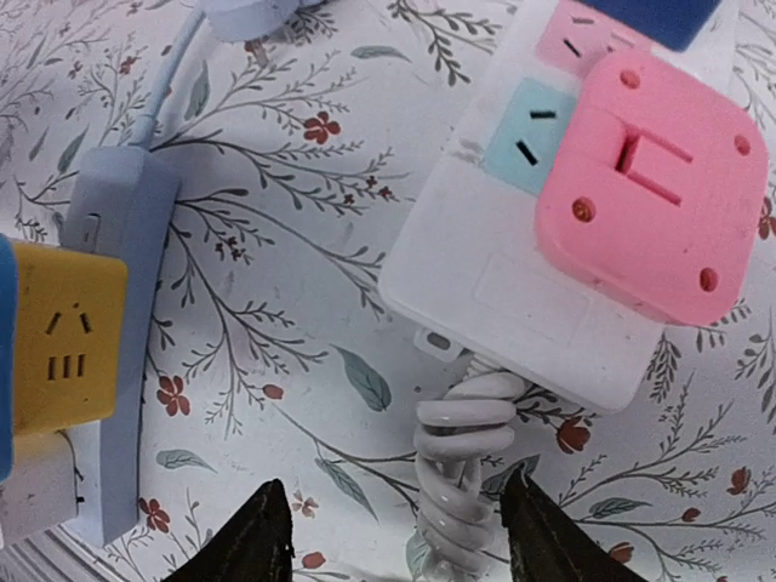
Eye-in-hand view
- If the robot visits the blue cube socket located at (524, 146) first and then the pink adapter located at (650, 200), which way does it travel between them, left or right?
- right
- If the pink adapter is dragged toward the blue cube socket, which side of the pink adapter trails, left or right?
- right
